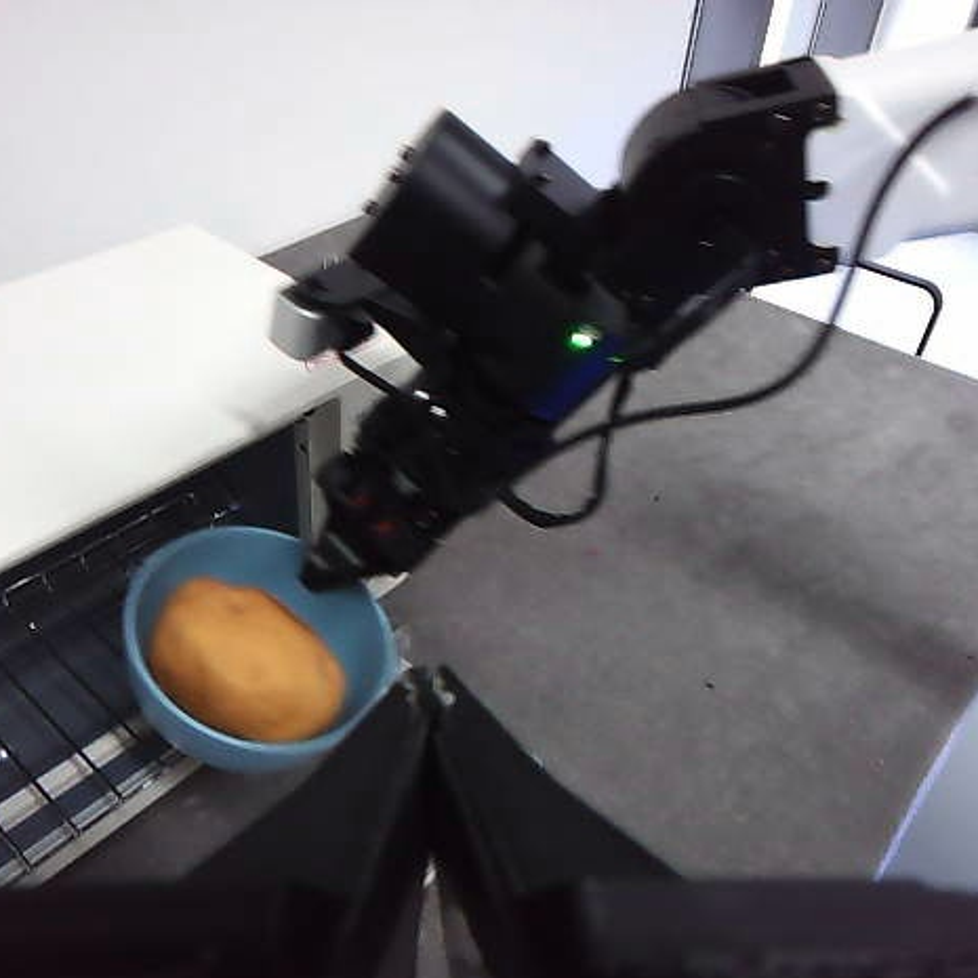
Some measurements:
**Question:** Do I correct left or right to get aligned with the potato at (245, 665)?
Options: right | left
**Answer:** left

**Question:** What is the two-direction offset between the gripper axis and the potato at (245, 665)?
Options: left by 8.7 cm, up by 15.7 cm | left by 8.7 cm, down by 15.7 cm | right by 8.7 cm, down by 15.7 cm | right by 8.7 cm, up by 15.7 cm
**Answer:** left by 8.7 cm, down by 15.7 cm

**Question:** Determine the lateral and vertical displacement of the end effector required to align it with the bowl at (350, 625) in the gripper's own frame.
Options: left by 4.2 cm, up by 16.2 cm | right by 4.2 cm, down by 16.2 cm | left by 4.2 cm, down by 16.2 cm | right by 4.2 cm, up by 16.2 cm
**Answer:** left by 4.2 cm, down by 16.2 cm

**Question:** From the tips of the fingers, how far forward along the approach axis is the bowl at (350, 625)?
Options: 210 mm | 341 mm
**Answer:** 341 mm

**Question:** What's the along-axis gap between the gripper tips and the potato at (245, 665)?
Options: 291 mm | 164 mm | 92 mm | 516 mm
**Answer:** 291 mm

